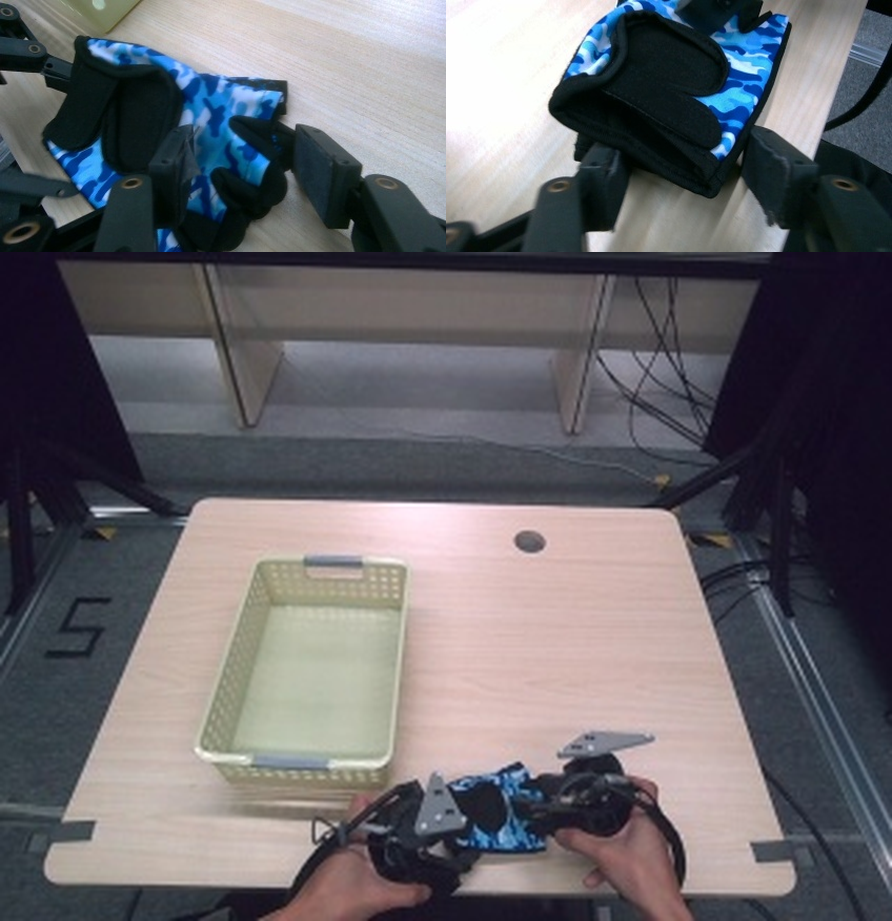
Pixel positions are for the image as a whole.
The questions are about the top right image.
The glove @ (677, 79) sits 110 millimeters from the camera.
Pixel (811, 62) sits 134 millimeters from the camera.
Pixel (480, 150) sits 112 millimeters from the camera.
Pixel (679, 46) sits 117 millimeters from the camera.
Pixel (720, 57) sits 116 millimeters from the camera.
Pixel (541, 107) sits 122 millimeters from the camera.
